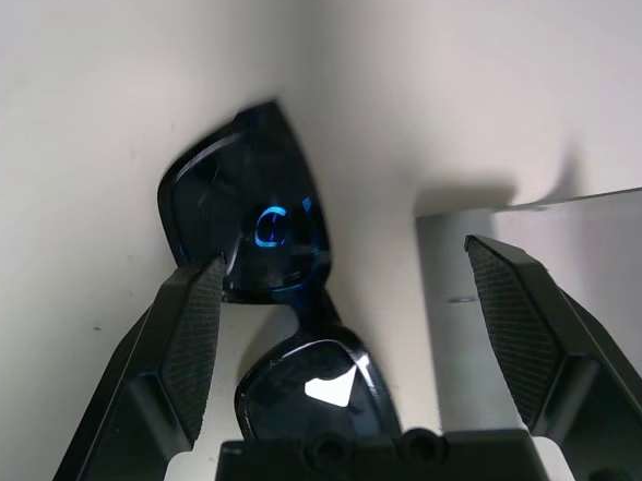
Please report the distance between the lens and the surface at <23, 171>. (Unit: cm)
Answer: around 14.5cm
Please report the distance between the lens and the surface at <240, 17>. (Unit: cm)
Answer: around 17.3cm
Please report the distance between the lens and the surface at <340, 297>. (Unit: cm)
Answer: around 18.1cm
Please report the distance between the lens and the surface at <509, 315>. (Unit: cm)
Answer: around 10.2cm
